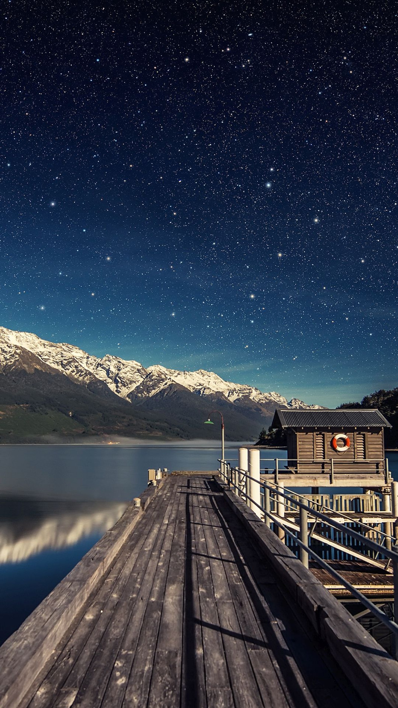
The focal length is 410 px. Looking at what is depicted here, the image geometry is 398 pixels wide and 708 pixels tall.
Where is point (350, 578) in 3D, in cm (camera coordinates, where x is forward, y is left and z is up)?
(1720, -634, -937)

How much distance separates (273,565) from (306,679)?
352 centimetres

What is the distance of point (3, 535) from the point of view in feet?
111

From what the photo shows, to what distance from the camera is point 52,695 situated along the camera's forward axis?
3775 mm

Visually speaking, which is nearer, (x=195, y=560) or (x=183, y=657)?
(x=183, y=657)

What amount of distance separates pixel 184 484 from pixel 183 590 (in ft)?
56.4

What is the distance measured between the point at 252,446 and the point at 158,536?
5509 cm

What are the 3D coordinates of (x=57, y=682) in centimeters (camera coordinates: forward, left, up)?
(397, 137, -317)

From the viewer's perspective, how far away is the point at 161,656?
14.7 feet

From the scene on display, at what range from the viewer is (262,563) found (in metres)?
7.80

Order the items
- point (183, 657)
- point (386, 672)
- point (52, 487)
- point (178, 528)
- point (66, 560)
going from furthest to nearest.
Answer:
point (52, 487) > point (66, 560) > point (178, 528) > point (183, 657) > point (386, 672)

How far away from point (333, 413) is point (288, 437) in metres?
3.85

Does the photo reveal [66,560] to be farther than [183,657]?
Yes

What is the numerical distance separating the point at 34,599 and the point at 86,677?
1937cm

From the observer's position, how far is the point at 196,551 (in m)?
8.89

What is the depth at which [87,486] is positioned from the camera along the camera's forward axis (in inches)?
2751

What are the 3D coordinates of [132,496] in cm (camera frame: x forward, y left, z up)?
(5475, 879, -1899)

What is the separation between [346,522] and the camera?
75.4 ft

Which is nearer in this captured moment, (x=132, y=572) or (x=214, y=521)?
(x=132, y=572)

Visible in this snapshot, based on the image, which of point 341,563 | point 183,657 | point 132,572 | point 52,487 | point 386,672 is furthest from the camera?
point 52,487

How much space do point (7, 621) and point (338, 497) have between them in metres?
17.9

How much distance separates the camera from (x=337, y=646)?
4.24 m

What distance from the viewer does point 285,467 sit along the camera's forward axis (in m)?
29.2
